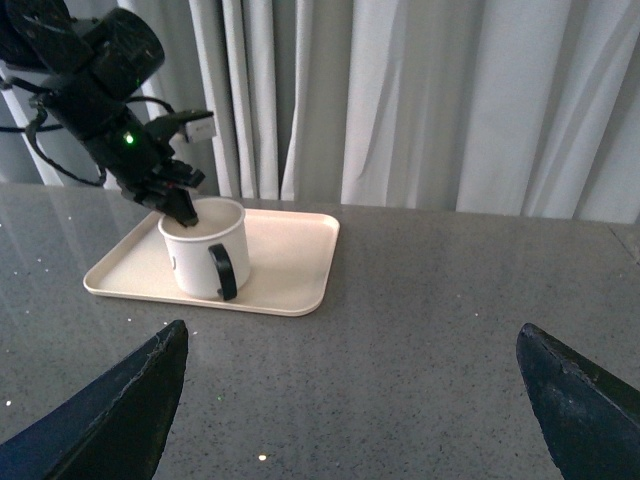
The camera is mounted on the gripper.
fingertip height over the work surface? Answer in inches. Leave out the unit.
9.2
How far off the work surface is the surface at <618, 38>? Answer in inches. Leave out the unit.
10.3
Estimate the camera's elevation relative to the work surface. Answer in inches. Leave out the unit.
12.0
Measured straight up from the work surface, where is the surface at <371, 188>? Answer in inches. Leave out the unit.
1.5
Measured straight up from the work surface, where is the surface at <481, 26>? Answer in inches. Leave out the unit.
10.8
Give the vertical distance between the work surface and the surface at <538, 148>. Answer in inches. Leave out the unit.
4.7
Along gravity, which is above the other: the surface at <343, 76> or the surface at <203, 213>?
surface at <343, 76>
